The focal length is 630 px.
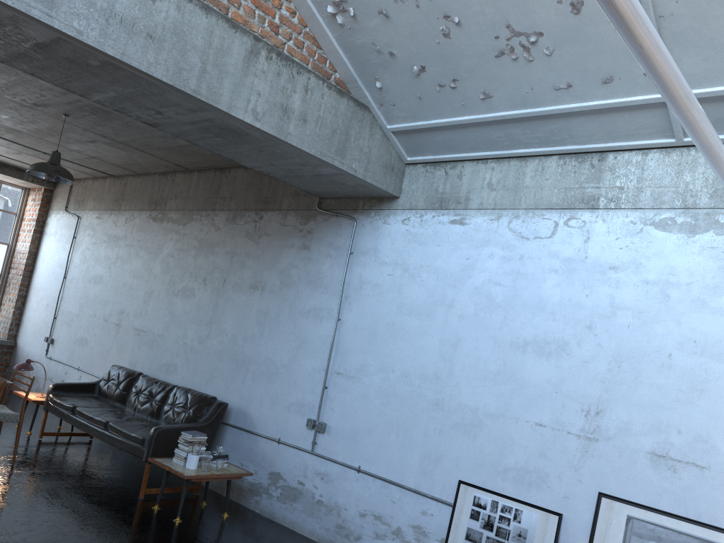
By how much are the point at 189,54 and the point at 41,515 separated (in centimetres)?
403

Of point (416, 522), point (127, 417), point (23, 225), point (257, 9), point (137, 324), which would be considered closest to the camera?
point (257, 9)

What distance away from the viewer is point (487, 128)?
5367 mm

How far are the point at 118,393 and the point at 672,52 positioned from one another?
7.15m

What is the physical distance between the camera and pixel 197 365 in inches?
307

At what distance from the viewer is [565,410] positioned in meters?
4.74

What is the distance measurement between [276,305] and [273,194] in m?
1.37

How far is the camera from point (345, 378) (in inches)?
244

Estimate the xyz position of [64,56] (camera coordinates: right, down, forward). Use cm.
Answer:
(-196, -141, 413)

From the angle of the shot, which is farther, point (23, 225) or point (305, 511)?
point (23, 225)

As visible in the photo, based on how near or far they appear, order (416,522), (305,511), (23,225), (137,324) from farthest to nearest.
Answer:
(23,225) > (137,324) > (305,511) > (416,522)

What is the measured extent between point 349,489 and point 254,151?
3237 mm

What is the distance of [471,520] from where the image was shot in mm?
5000

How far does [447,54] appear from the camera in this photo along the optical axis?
4906 millimetres

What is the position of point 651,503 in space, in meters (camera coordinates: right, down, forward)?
(1.96, 1.57, 4.24)

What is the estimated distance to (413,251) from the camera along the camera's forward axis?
5984 millimetres

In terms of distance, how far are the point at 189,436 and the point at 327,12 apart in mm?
4143

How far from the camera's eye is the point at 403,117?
226 inches

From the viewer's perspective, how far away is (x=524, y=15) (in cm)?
431

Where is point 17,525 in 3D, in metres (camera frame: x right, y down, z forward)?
(-2.77, 2.04, 5.04)

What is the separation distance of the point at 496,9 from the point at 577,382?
2.77 metres

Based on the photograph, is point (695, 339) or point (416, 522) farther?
point (416, 522)

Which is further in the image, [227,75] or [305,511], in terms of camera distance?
[305,511]
